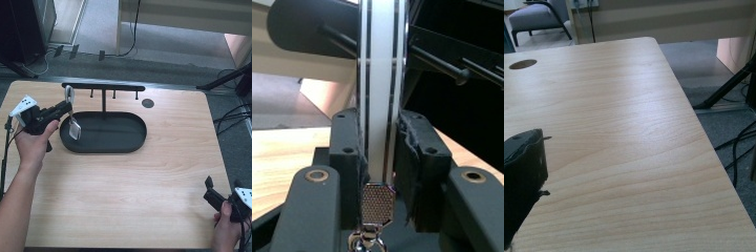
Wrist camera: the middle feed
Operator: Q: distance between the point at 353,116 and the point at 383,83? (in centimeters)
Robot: 1.6 centimeters
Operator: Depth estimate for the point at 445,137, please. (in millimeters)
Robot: 652 millimeters
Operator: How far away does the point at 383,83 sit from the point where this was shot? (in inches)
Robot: 3.8 inches
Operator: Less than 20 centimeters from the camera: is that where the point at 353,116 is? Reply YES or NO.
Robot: YES
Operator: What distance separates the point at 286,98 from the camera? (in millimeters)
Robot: 2115 millimeters
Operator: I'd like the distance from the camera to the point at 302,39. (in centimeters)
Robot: 12.0 centimeters
